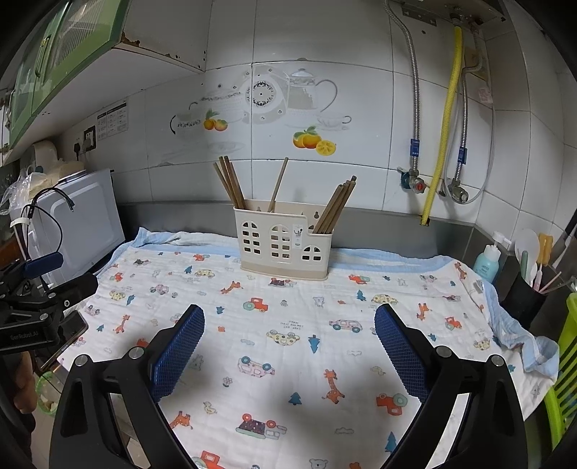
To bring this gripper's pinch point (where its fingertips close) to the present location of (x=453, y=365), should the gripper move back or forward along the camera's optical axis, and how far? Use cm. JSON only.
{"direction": "back", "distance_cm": 7.3}

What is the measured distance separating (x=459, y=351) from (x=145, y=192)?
34.53 inches

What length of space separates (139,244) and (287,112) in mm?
556

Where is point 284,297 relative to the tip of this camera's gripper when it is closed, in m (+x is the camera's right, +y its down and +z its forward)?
(-0.008, 0.061, 0.280)

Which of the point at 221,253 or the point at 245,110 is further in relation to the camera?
the point at 221,253

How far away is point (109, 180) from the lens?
0.473m

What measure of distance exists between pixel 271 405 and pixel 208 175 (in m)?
0.530

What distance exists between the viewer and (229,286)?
436 millimetres

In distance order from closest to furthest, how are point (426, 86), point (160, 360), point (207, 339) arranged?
point (160, 360), point (207, 339), point (426, 86)

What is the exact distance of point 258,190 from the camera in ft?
1.785

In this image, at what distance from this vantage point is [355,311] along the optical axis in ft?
1.233

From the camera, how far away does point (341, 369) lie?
274 mm

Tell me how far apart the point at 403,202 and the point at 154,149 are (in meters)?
0.700

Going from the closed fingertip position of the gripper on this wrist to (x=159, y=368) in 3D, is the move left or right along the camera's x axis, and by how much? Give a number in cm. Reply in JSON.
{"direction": "left", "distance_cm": 4.8}

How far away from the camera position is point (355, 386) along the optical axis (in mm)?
246

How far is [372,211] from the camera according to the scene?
1.685 ft

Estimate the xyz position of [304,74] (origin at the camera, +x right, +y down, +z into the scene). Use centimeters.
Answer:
(3.8, -38.9, 39.3)

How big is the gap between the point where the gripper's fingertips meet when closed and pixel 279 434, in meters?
0.193

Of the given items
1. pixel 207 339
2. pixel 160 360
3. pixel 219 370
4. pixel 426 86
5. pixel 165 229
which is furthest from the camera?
pixel 165 229

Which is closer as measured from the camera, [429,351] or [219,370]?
[429,351]

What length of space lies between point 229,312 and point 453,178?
59.3cm

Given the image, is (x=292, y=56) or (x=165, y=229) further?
(x=165, y=229)

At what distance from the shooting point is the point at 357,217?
0.517 m

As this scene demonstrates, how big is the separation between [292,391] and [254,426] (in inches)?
2.75

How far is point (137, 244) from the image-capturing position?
1.848ft

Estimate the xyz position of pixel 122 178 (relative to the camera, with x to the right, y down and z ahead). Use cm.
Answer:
(-54.8, -22.1, 56.2)

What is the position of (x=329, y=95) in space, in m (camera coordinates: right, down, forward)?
(0.094, -0.339, 0.413)
